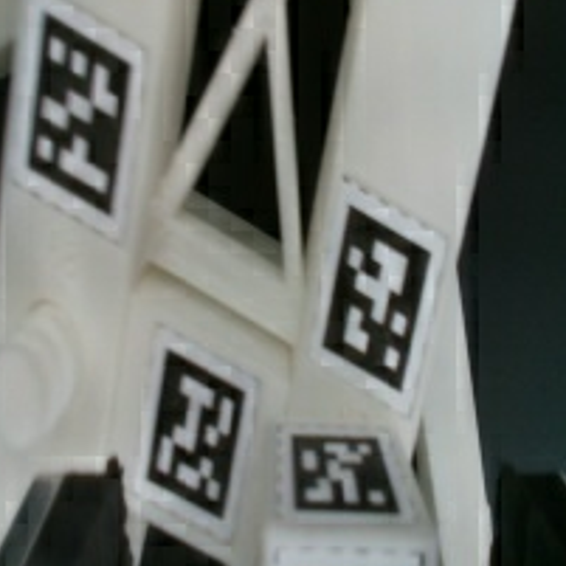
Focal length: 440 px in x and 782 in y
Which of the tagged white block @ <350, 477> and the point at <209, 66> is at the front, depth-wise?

tagged white block @ <350, 477>

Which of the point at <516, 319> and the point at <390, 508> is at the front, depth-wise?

point at <390, 508>

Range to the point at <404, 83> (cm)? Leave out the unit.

9.8

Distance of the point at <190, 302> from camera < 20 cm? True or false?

true

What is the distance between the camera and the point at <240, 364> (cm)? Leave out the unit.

10.6

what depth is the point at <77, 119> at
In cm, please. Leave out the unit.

9.8

